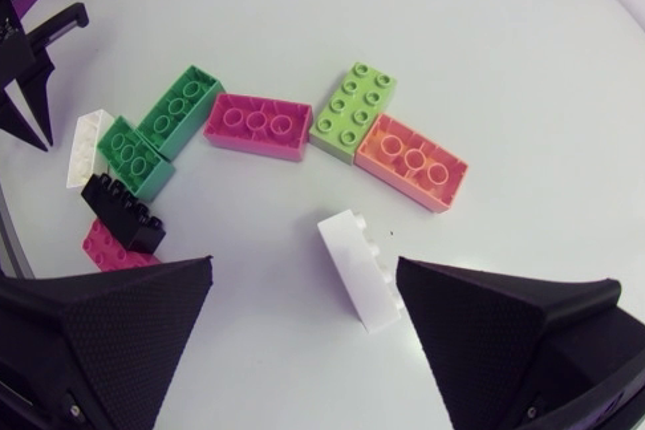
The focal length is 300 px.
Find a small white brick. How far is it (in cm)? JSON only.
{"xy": [358, 270], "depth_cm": 14.5}
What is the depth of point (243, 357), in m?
0.17
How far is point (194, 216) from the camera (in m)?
0.19
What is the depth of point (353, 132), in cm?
17.2
